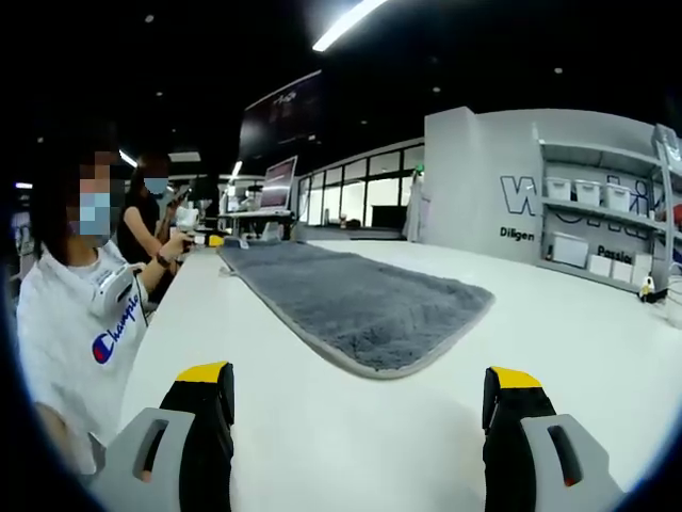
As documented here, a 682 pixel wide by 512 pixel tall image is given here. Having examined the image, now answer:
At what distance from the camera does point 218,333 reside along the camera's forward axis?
0.178 m

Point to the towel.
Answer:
(352, 299)

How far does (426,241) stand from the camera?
3034 millimetres

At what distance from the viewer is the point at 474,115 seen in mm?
2253

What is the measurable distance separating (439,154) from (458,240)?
4.058ft

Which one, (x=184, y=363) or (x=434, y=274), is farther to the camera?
(x=434, y=274)

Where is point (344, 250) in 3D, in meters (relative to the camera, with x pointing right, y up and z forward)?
(-0.034, 0.061, 0.793)

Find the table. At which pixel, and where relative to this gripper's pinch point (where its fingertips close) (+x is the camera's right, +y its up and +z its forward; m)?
[373,437], offset (-0.002, -0.031, -0.037)

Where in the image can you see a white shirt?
[80,336]

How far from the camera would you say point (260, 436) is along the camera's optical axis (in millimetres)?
82

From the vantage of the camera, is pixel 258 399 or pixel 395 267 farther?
pixel 395 267

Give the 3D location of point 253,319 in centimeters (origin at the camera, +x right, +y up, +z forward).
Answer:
(-10.7, -5.5, 21.6)

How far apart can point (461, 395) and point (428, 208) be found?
122.35 inches

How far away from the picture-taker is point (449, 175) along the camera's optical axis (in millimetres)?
2656

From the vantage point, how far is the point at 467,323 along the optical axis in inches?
8.82

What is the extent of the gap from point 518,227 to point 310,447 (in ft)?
9.361

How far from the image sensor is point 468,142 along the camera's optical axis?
2.342 meters

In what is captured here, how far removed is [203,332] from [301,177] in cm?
685.8

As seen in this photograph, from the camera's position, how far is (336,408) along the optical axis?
0.112 m

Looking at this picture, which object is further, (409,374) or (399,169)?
(399,169)
